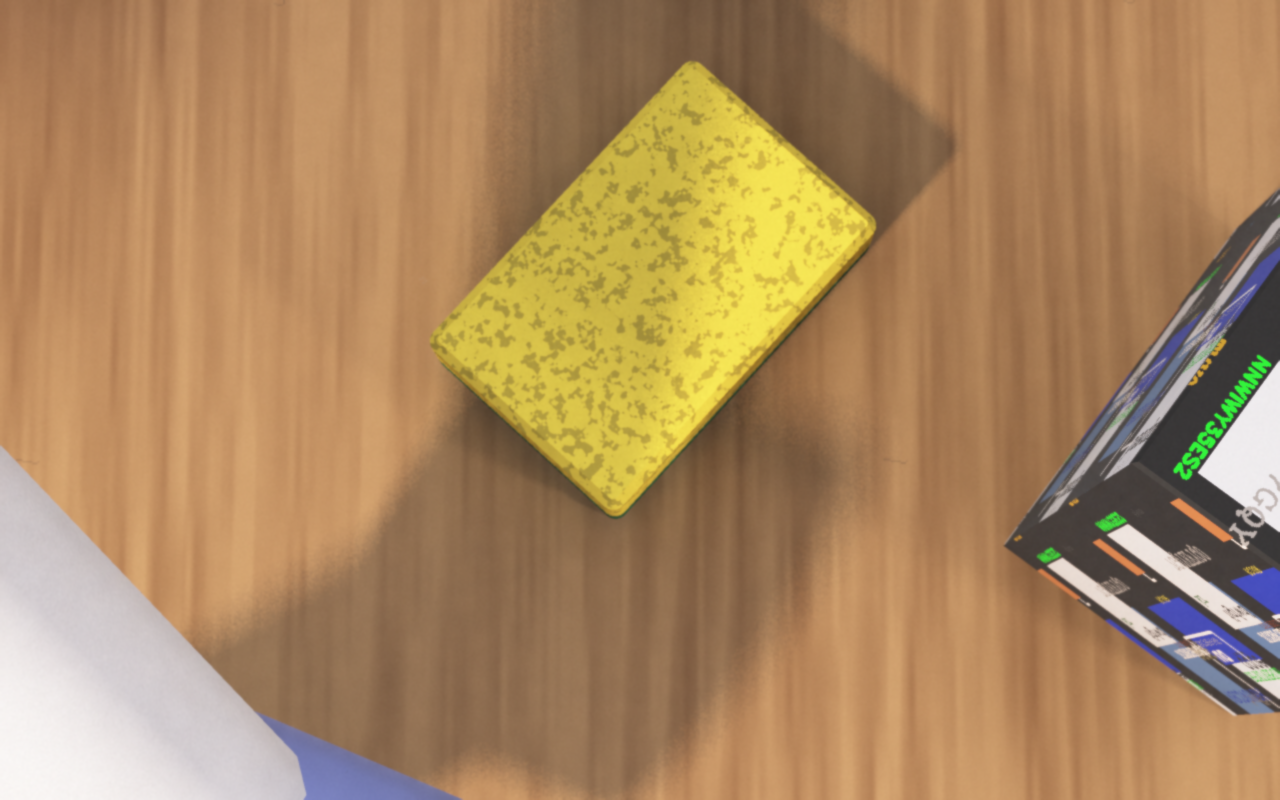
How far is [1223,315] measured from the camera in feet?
1.51

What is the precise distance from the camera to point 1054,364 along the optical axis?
23.75 inches

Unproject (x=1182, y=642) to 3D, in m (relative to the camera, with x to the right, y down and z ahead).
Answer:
(0.113, 0.050, 0.550)

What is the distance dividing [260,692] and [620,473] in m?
0.10

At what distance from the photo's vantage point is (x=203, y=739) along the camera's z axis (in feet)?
1.52

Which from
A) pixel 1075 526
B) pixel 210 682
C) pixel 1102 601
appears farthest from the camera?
pixel 1102 601

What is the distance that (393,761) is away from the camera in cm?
59.3

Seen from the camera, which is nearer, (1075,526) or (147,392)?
(1075,526)

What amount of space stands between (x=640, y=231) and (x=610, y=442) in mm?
47

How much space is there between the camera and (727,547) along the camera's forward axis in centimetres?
59.9

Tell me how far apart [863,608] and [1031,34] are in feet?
0.46

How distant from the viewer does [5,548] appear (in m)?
0.42

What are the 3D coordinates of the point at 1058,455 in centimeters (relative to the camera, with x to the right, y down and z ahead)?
(9.5, 1.3, 60.0)

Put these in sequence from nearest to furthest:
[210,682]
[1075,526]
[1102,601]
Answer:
[210,682] → [1075,526] → [1102,601]

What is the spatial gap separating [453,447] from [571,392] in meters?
0.04

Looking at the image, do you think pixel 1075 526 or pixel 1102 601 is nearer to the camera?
pixel 1075 526

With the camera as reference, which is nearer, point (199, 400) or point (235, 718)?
point (235, 718)

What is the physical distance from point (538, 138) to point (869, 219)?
0.269 feet

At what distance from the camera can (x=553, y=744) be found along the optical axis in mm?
593

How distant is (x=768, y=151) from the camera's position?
58.4 cm

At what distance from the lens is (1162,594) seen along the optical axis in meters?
0.52

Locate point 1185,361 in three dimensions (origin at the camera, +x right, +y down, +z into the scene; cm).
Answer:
(9.7, -0.7, 47.0)

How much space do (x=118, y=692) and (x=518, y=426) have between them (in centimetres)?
15.4
